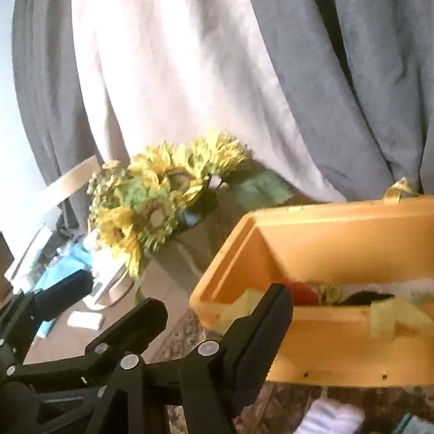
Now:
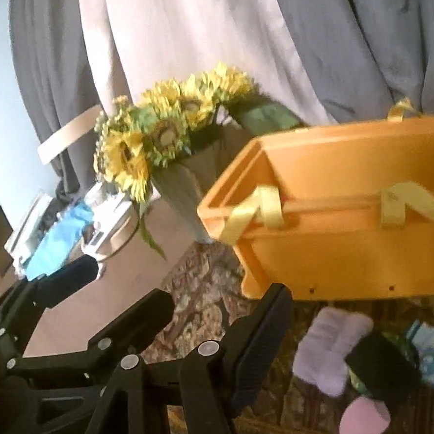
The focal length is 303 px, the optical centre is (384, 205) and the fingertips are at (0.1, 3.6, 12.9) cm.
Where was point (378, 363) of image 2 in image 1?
out of view
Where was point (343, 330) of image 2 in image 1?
[335, 426]
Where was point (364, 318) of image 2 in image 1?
[355, 412]
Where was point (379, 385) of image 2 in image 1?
out of view
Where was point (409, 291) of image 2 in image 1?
[402, 381]
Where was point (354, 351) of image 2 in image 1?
out of view
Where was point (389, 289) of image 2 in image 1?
[382, 378]
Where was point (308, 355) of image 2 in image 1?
out of view
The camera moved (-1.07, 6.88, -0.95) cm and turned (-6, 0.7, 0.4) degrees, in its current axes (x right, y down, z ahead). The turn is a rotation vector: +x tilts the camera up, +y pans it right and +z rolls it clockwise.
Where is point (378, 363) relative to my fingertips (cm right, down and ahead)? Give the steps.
Match in image 1: out of view, so can't triangulate
Depth ~ 20.4 cm
Right of the camera ~ -0.5 cm
Down from the camera ~ 11.8 cm
Offset = (right, down, depth) - fingertips = (-0.5, 11.8, 20.4) - (0.1, 3.6, 12.9) = (-0.6, 8.2, 7.5) cm
Between the fingers? no
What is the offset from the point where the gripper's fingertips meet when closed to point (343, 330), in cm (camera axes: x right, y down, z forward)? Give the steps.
Match in image 1: (335, 426)
Lens distortion: too large to triangulate
Depth ~ 26.2 cm
Right of the camera ~ -3.8 cm
Down from the camera ~ 11.6 cm
Offset = (right, down, depth) - fingertips = (-3.8, 11.6, 26.2) - (0.1, 3.6, 12.9) = (-3.9, 8.0, 13.3) cm
Between the fingers? no
